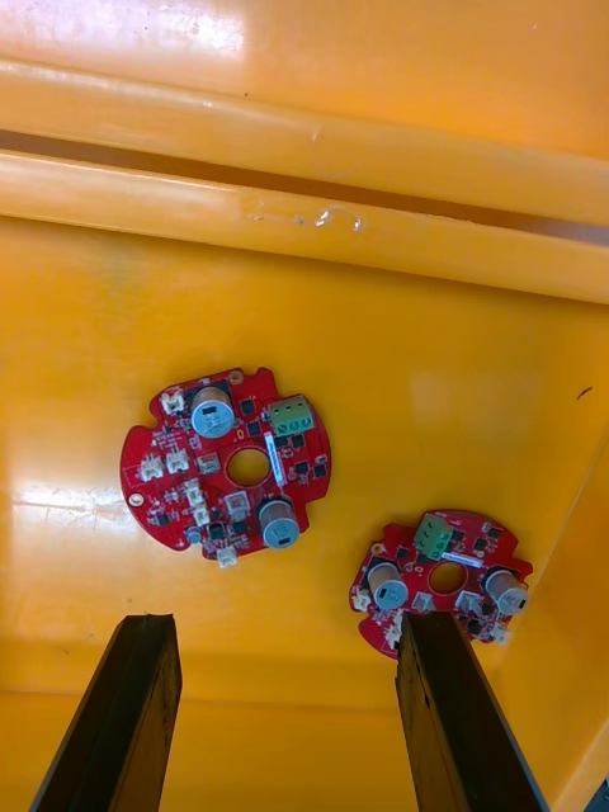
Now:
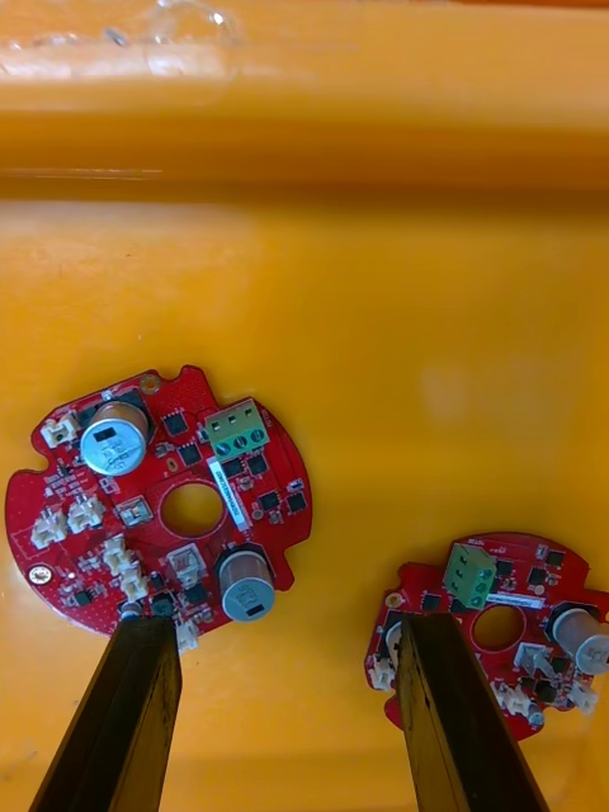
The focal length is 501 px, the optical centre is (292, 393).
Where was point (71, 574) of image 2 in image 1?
[157, 501]
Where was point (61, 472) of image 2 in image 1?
[165, 430]
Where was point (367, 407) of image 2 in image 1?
[379, 411]
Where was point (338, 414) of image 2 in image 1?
[359, 413]
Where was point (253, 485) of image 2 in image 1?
[292, 455]
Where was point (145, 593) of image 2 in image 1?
[208, 521]
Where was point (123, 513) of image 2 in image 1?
[201, 463]
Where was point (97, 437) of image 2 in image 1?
[204, 411]
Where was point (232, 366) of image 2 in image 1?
[292, 371]
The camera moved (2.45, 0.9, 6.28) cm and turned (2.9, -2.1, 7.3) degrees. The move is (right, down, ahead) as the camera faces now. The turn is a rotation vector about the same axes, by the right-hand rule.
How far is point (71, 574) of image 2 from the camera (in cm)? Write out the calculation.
In image 1: (157, 501)
Lens distortion: small
With the camera's turn undone = (157, 501) rotated by (-2.9, 2.1, -7.3) degrees = (191, 542)
Disparity in x = 191 - 71 = 120 px
Pixels from centre = 191 - 292 = -101 px
Depth = (focal length · move right - pixels from centre · move ahead) / disparity = (501 · 2.45 - (-101) · 6.28) / 120 = (1227.45 - (-634.28)) / 120 = 1861.73 / 120 = 15.5 cm
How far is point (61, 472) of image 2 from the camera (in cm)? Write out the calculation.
In image 1: (165, 430)
Lens distortion: small
With the camera's turn undone = (165, 430) rotated by (-2.9, 2.1, -7.3) degrees = (191, 470)
Disparity in x = 191 - 61 = 130 px
Pixels from centre = 191 - 292 = -101 px
Depth = (focal length · move right - pixels from centre · move ahead) / disparity = (501 · 2.45 - (-101) · 6.28) / 130 = (1227.45 - (-634.28)) / 130 = 1861.73 / 130 = 14.3 cm
